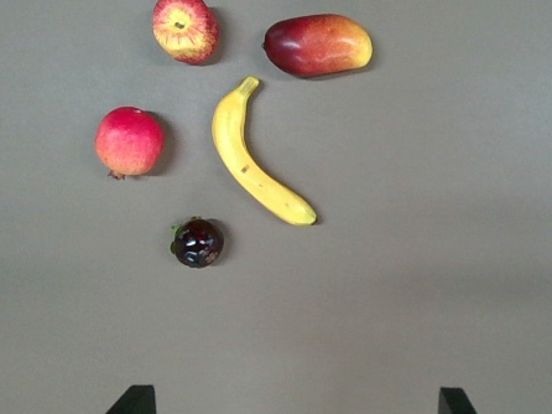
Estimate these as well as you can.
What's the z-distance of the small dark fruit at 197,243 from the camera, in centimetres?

57.9cm

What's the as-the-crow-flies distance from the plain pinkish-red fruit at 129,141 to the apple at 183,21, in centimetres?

14.5cm

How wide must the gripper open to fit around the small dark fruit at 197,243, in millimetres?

61mm

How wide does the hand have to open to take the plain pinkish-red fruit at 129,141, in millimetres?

77mm

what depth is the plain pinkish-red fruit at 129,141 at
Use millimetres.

541mm

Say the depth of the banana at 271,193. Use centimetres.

57.5cm

